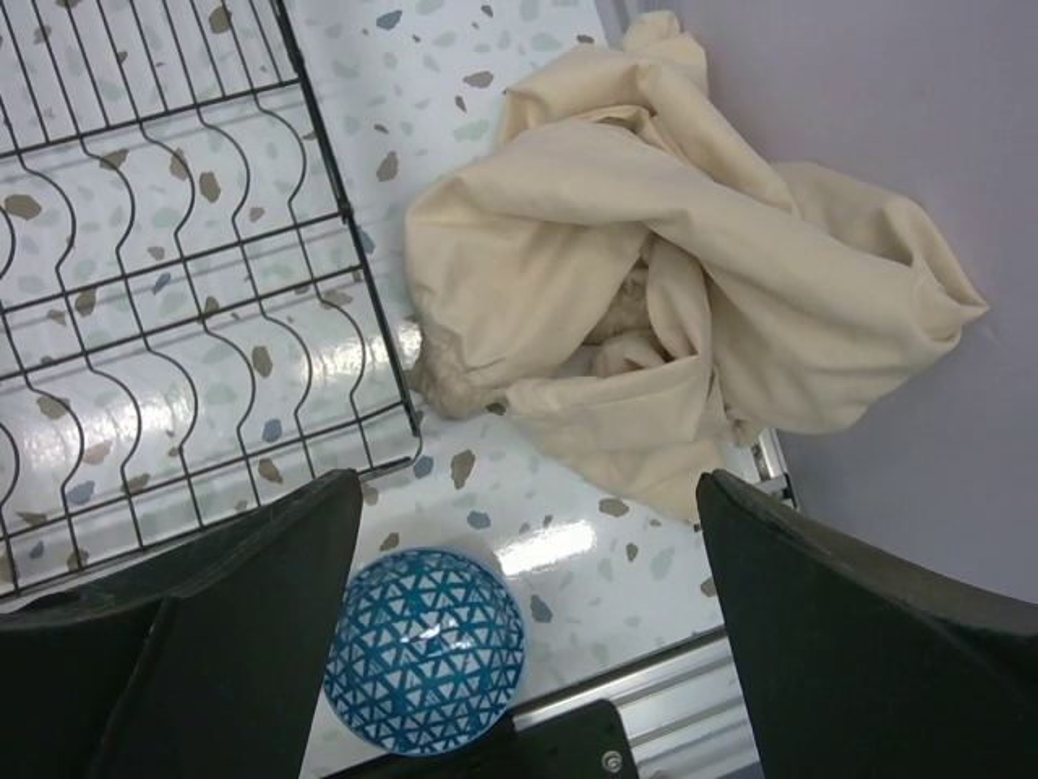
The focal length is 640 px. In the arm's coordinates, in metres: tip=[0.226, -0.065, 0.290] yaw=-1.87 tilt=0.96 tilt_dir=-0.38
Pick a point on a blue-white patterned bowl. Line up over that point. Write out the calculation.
Blue-white patterned bowl: pixel (424, 669)
Spot straight below the gripper: (479, 460)
Gap right in the image ≈ -0.032 m
Gap up in the image ≈ -0.117 m
Image right, in the arm's axes = (cos(yaw), sin(yaw)) = (cos(-1.87), sin(-1.87)) = (-0.295, -0.956)
Image up, in the arm's axes = (-sin(yaw), cos(yaw)) = (0.956, -0.295)
Move = gap right × image right + gap up × image up = -0.032 × (-0.295, -0.956) + (-0.117) × (0.956, -0.295) = (-0.102, 0.065) m
New position = tip + move = (0.226, -0.065) + (-0.102, 0.065) = (0.124, 0.000) m
Length of the move = √((-0.102)² + 0.065²) = 0.121 m
Lined up to begin with (within 0.02 m)? 0.121 ≥ 0.02, so no
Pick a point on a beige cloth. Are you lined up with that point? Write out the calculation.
Beige cloth: pixel (808, 288)
Spot straight below the gripper: (479, 460)
Gap right in the image ≈ 0.146 m
Gap up in the image ≈ 0.082 m
Image right, in the arm's axes = (cos(yaw), sin(yaw)) = (cos(-1.87), sin(-1.87)) = (-0.295, -0.956)
Image up, in the arm's axes = (-sin(yaw), cos(yaw)) = (0.956, -0.295)
Move = gap right × image right + gap up × image up = 0.146 × (-0.295, -0.956) + 0.082 × (0.956, -0.295) = (0.035, -0.164) m
New position = tip + move = (0.226, -0.065) + (0.035, -0.164) = (0.261, -0.229) m
Length of the move = √(0.035² + (-0.164)²) = 0.168 m
Lined up (within 0.02 m)? 0.168 ≥ 0.02, so no
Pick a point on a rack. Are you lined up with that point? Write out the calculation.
Rack: pixel (200, 361)
Spot straight below the gripper: (479, 460)
Gap right in the image ≈ -0.181 m
Gap up in the image ≈ 0.064 m
Image right, in the arm's axes = (cos(yaw), sin(yaw)) = (cos(-1.87), sin(-1.87)) = (-0.295, -0.956)
Image up, in the arm's axes = (-sin(yaw), cos(yaw)) = (0.956, -0.295)
Move = gap right × image right + gap up × image up = -0.181 × (-0.295, -0.956) + 0.064 × (0.956, -0.295) = (0.115, 0.154) m
New position = tip + move = (0.226, -0.065) + (0.115, 0.154) = (0.341, 0.089) m
Length of the move = √(0.115² + 0.154²) = 0.192 m
Lined up (within 0.02 m)? 0.192 ≥ 0.02, so no
